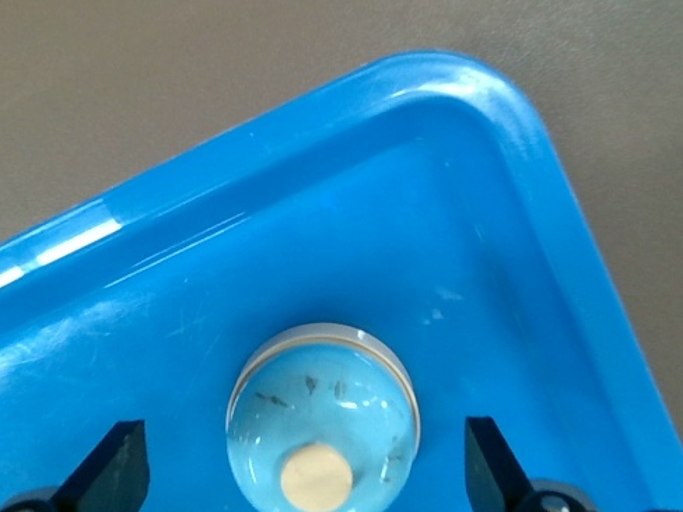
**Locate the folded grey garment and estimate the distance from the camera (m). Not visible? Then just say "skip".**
skip

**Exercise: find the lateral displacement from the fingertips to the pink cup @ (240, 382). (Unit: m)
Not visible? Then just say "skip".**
skip

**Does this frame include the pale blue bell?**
Yes.

